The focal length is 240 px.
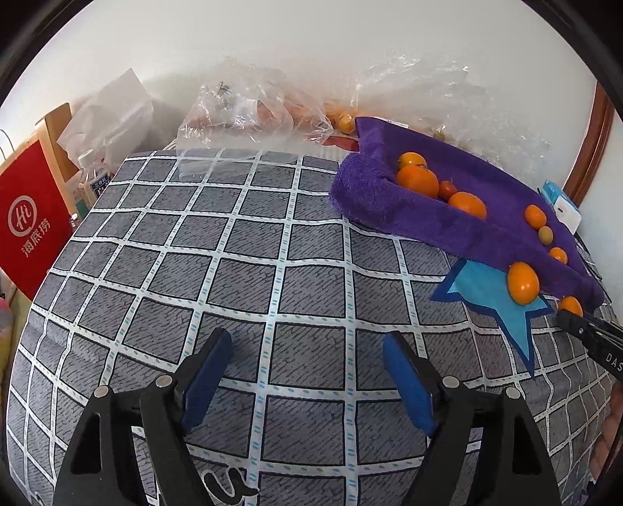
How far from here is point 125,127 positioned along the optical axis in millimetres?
267

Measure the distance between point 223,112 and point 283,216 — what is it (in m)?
0.177

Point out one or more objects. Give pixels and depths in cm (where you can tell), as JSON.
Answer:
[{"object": "red paper bag", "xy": [32, 222]}, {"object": "crumpled clear plastic bags", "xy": [249, 117]}, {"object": "tabletop", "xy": [241, 272], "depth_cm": 14.3}]

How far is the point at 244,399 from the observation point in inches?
3.82

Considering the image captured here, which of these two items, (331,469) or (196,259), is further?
(196,259)

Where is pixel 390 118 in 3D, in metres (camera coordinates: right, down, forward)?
(0.134, -0.248, 0.317)

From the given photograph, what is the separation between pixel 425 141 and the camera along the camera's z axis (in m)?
0.276

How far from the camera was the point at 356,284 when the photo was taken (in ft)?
0.469

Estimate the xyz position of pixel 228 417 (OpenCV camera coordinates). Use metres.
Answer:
(-0.036, 0.067, 0.090)

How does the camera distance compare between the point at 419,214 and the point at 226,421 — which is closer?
the point at 226,421

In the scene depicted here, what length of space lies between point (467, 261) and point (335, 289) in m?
0.125

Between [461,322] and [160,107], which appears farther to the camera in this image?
[160,107]

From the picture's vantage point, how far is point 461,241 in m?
0.162

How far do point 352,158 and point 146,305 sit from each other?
0.572 feet

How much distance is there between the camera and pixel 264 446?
0.272ft

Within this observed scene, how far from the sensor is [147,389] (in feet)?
0.200

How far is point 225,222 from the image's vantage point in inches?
6.66

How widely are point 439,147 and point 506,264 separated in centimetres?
20.8
